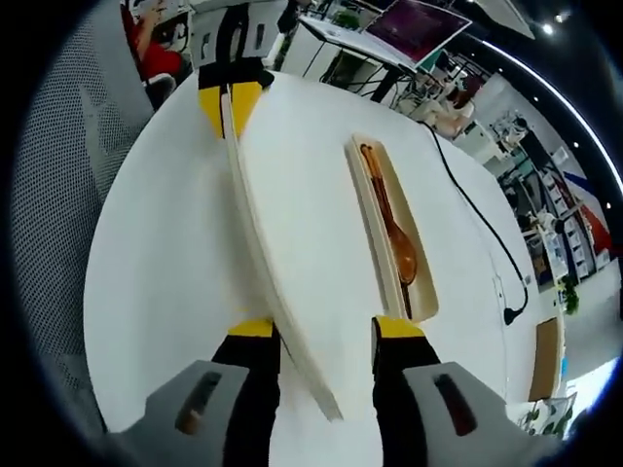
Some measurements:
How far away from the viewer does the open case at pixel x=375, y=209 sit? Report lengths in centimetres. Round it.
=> 20
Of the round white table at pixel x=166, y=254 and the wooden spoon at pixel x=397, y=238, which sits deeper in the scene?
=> wooden spoon
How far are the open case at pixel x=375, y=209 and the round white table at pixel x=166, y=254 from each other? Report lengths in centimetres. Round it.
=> 19
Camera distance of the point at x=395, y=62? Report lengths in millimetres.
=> 345
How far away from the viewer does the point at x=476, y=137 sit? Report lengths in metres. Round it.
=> 2.22
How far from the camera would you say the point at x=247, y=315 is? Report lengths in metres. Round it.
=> 0.13
